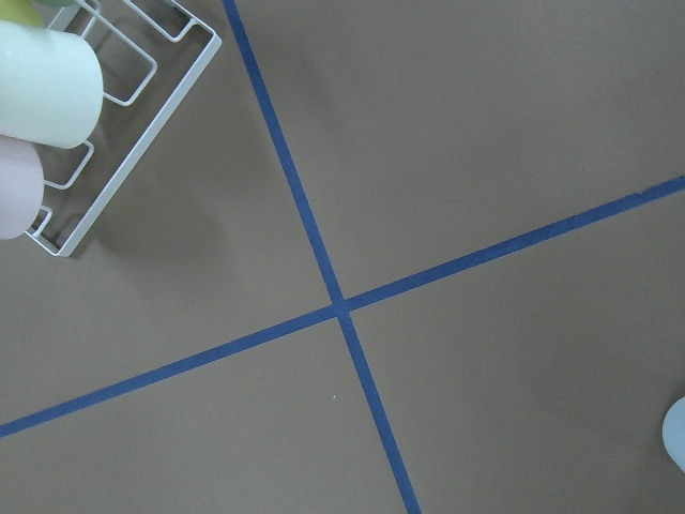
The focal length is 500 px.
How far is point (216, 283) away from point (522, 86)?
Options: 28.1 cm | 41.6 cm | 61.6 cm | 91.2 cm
28.1 cm
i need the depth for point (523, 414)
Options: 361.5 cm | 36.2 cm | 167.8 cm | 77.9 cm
36.2 cm
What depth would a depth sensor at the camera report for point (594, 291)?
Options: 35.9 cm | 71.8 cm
35.9 cm
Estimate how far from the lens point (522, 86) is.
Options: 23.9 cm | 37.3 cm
37.3 cm
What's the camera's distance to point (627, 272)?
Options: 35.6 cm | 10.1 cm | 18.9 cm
35.6 cm
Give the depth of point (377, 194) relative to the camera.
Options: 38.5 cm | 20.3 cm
38.5 cm
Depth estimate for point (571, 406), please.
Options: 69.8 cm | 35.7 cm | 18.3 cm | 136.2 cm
35.7 cm
